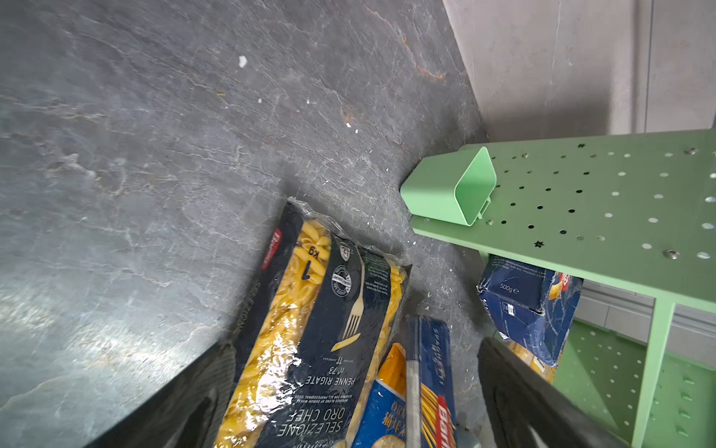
Measured from the camera, the spot at pixel (151, 134) is 20.4cm away.
The z-distance from the camera to the spot at pixel (375, 351) is 31.6cm.
Seen from the camera, the spot at pixel (374, 225) lies at a depth of 36.5cm.
The estimated distance from the spot at pixel (151, 134) to the spot at pixel (527, 397) is 27.5cm.
Seen from the camera, of the spot at pixel (77, 250) and the spot at pixel (527, 397) the further one is the spot at pixel (77, 250).
